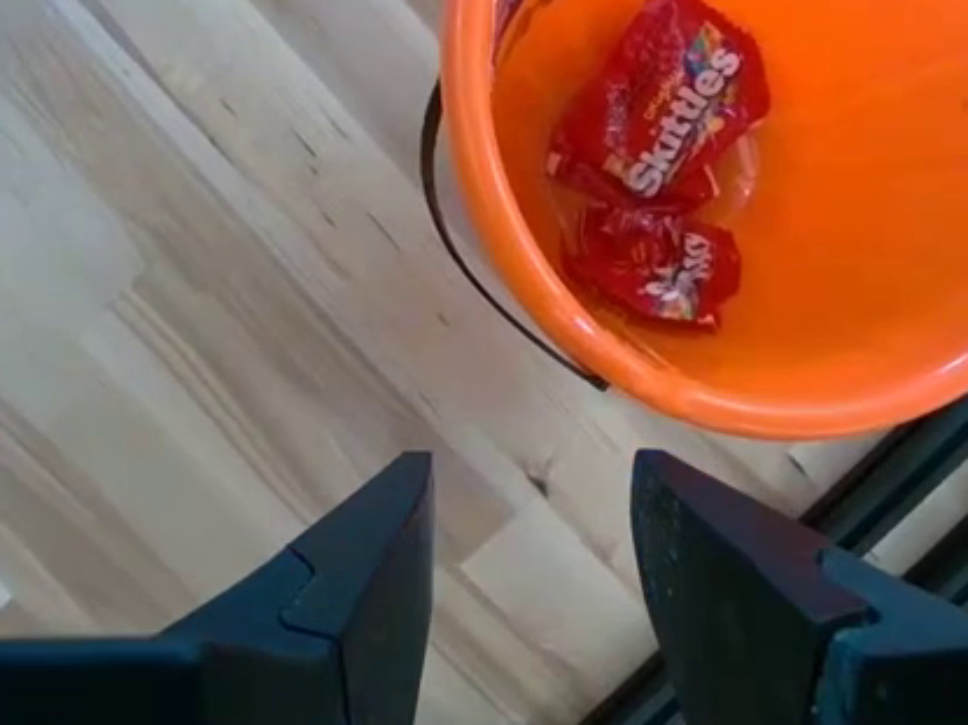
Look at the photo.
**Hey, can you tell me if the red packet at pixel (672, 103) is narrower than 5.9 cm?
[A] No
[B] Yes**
[A] No

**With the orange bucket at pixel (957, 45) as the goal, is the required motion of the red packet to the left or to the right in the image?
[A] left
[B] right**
[B] right

